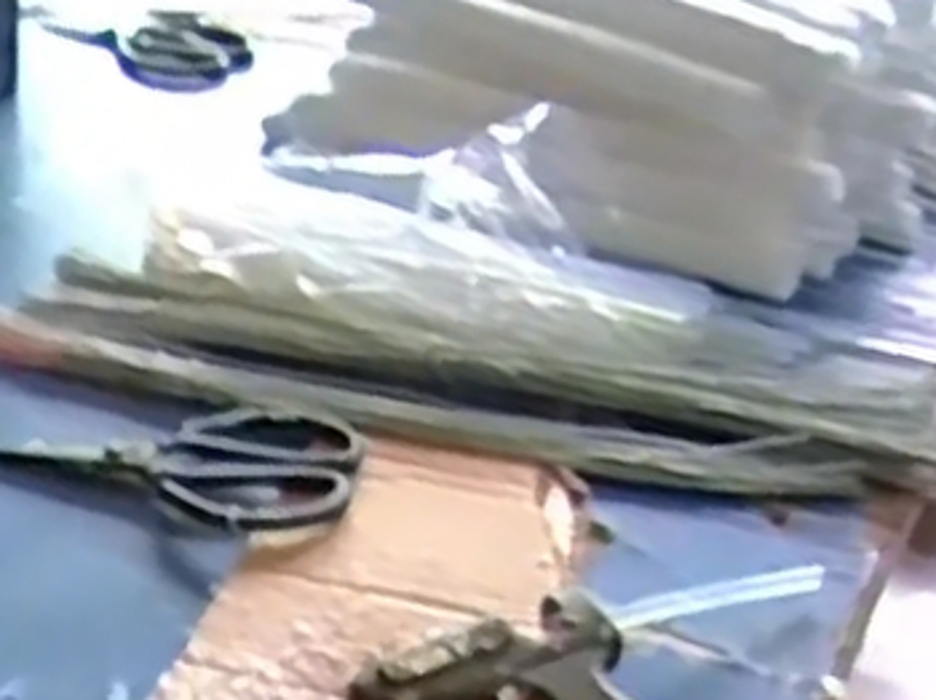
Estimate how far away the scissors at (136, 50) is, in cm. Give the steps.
Edges: (28, 14), (252, 63)
Real size across the line of sight ~ 18.4 cm
Size in the image = sqrt((252 - 28)**2 + (63 - 14)**2) = 229 px
Focal length ~ 1680 px
Depth = focal length * real size / size in the image = 1680 * 18.4 / 229 = 135.0 cm
